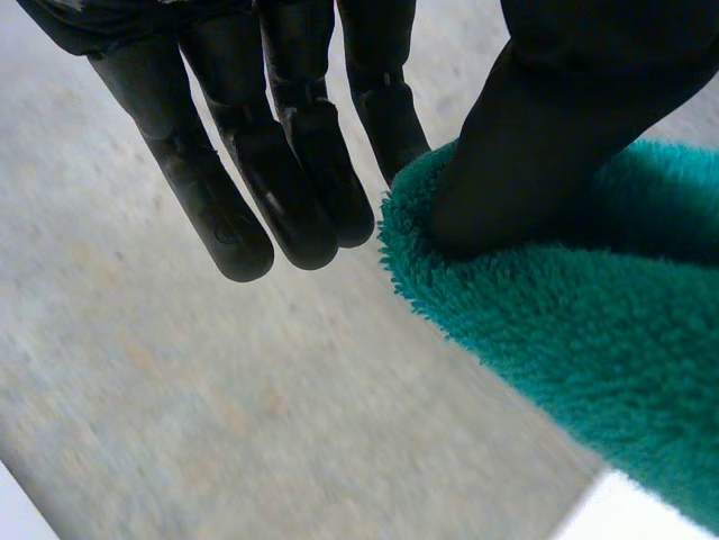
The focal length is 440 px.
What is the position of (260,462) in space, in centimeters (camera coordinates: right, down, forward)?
(-14.1, 26.6, 61.7)

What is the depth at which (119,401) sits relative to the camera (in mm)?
636

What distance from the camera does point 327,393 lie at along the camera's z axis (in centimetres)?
64.3

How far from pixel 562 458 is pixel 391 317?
316 millimetres

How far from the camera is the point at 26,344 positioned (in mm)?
653

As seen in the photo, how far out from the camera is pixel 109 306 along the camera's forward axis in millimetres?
669

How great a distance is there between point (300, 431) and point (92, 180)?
52.6 centimetres

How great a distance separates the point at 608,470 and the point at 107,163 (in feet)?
2.967

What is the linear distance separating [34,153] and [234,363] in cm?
49.4

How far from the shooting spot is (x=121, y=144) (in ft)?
2.414

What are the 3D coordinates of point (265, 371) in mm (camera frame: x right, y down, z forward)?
(-140, 144, 649)

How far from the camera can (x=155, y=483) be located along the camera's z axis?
60.9 centimetres

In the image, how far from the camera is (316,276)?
0.688 metres

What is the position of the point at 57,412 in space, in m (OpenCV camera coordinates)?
(-0.437, 0.200, 0.631)

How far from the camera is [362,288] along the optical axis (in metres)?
0.685

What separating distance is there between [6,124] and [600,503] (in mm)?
1083

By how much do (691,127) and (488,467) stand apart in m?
0.688

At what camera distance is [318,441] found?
24.65 inches
